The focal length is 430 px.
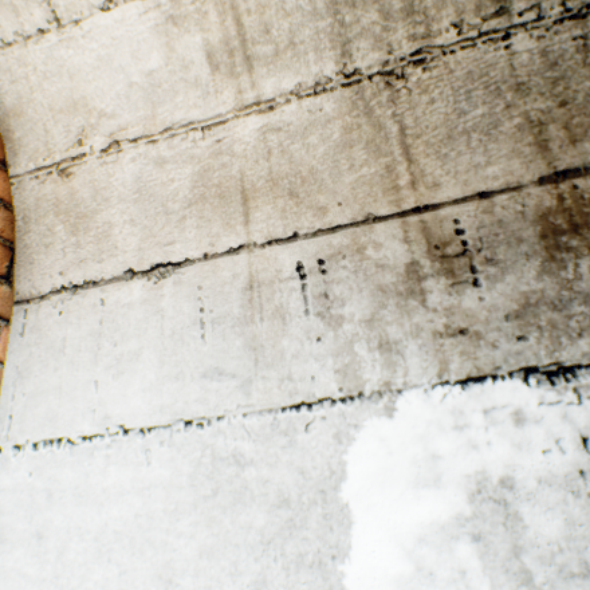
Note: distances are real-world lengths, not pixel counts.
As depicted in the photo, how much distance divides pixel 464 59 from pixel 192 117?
2.01 ft

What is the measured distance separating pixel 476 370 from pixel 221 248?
0.56 metres

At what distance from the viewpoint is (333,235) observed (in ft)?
2.87

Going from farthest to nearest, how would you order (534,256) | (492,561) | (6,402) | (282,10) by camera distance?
(6,402) > (282,10) > (534,256) > (492,561)

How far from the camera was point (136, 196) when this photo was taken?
3.36ft

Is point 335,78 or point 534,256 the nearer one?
point 534,256

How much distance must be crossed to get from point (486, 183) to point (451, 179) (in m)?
0.06

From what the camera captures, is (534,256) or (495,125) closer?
(534,256)

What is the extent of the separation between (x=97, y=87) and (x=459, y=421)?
42.6 inches

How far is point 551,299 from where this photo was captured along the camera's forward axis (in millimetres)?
725

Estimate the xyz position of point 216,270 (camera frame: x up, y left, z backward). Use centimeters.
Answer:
(6, 17, -93)

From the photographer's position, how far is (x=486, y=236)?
78cm

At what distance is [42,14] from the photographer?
0.98m

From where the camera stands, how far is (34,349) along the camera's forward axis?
102cm

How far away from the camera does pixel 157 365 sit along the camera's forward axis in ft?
3.00

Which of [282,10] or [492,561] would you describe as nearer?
[492,561]

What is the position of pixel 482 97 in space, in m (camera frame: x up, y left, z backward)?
(0.40, -0.38, -0.83)

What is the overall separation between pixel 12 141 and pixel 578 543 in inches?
56.7

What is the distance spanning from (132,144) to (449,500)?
990 millimetres

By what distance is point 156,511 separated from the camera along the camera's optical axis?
821 millimetres

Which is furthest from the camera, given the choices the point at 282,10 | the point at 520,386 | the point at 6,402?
the point at 6,402

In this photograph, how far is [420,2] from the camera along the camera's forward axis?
840mm

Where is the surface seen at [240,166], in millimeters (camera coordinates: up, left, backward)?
(295, 123, -957)
